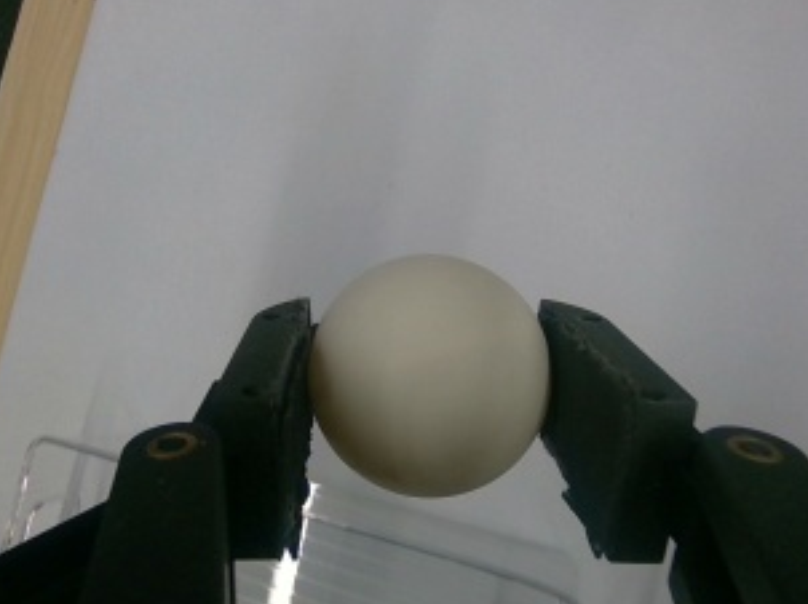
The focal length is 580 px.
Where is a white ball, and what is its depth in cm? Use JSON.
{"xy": [426, 372], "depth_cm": 7.7}
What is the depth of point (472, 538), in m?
0.292
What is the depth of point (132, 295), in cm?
37.3
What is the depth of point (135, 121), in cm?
39.0
